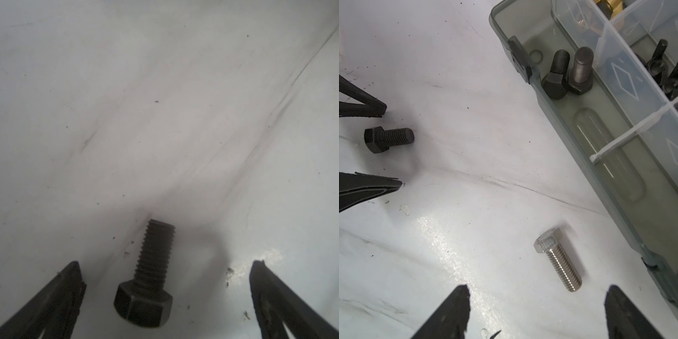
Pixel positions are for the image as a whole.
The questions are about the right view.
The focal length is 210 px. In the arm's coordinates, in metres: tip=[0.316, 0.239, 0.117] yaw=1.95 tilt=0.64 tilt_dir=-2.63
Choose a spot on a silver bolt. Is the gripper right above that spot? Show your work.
Silver bolt: at (559, 261)
Where the gripper would land: (548, 262)
Error right in the image ≈ 0.010 m
Error up in the image ≈ 0.001 m
Image right, in the arm's axes = (cos(yaw), sin(yaw)) = (cos(1.95), sin(1.95)) = (-0.370, 0.929)
Image up, in the arm's axes = (-sin(yaw), cos(yaw)) = (-0.929, -0.370)
Move = error right * image right + error up * image up = 0.010 * (-0.370, 0.929) + 0.001 * (-0.929, -0.370) = (-0.005, 0.009) m
Target = tip + move = (0.316, 0.239) + (-0.005, 0.009) = (0.311, 0.248) m
Length of the move = sqrt((-0.005)^2 + 0.009^2) = 0.010 m
Lined up (within 0.02 m)? 0.010 < 0.02, so yes
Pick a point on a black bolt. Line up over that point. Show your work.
Black bolt: at (387, 139)
Where the gripper would land: (548, 262)
Error right in the image ≈ -0.161 m
Error up in the image ≈ 0.107 m
Image right, in the arm's axes = (cos(yaw), sin(yaw)) = (cos(1.95), sin(1.95)) = (-0.370, 0.929)
Image up, in the arm's axes = (-sin(yaw), cos(yaw)) = (-0.929, -0.370)
Move = error right * image right + error up * image up = -0.161 * (-0.370, 0.929) + 0.107 * (-0.929, -0.370) = (-0.040, -0.189) m
Target = tip + move = (0.316, 0.239) + (-0.040, -0.189) = (0.276, 0.050) m
Length of the move = sqrt((-0.040)^2 + (-0.189)^2) = 0.193 m
Lined up to begin with (within 0.02 m)? 0.193 >= 0.02, so no
